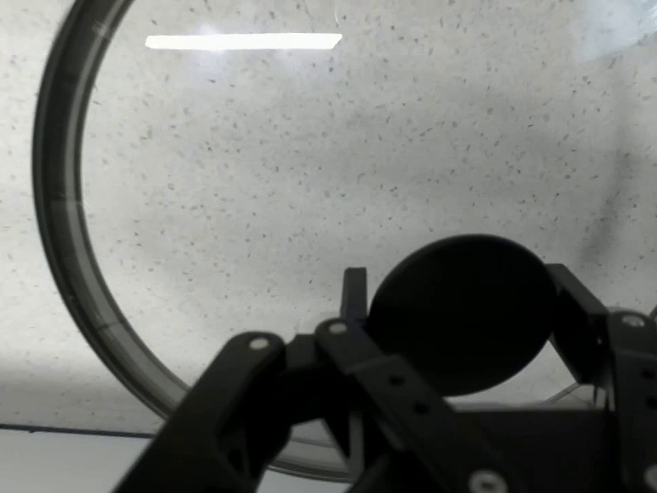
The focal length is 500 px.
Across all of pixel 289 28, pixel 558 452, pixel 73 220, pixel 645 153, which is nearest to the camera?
pixel 558 452

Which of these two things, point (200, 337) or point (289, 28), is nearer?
point (289, 28)

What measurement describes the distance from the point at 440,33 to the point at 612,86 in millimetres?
96

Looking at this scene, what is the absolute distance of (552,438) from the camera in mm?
84

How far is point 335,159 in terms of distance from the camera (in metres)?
0.273

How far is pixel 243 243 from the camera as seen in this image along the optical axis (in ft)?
0.996

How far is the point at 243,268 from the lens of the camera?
314 mm

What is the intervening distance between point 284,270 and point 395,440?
0.776ft

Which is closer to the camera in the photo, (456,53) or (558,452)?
(558,452)

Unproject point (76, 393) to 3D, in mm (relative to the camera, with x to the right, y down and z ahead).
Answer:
(-181, 106, 376)

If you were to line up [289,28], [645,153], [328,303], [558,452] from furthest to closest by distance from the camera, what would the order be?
1. [328,303]
2. [645,153]
3. [289,28]
4. [558,452]

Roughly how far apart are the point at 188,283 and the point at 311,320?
0.269ft

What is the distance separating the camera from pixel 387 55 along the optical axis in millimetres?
242

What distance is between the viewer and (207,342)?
0.349 m

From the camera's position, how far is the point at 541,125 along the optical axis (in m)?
0.260

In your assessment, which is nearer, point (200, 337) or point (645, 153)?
point (645, 153)

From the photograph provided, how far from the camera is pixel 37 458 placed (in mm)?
382

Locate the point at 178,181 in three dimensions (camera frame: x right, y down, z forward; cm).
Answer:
(-8.2, -3.6, 28.2)

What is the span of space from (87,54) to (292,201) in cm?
13.8

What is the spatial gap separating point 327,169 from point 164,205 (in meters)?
0.095

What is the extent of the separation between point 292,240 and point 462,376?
0.554ft

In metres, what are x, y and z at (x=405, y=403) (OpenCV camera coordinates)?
(0.013, 0.027, 0.087)

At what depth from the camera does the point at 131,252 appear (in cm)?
30.8
